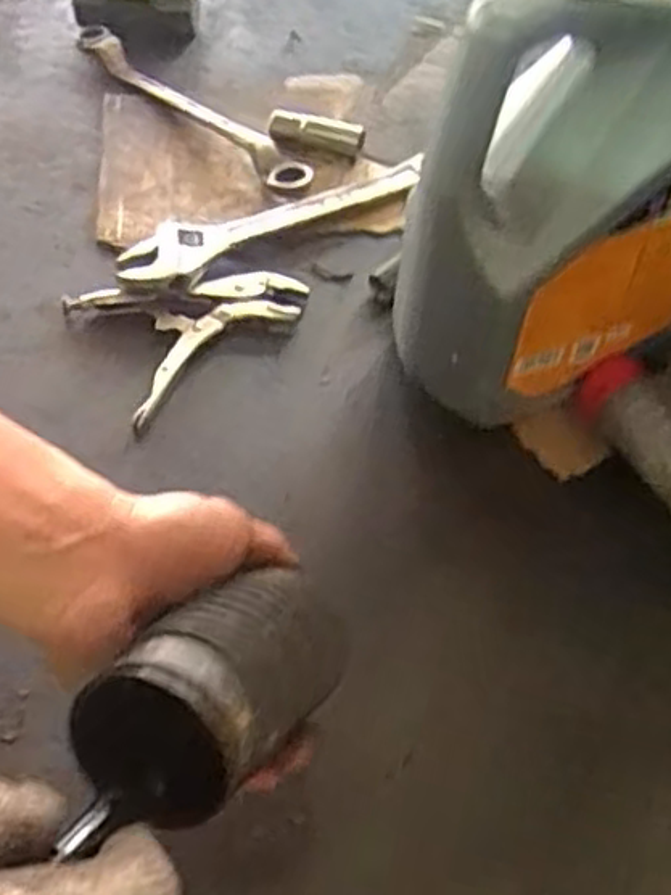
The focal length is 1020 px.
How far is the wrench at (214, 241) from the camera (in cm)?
79.6
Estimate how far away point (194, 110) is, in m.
0.871
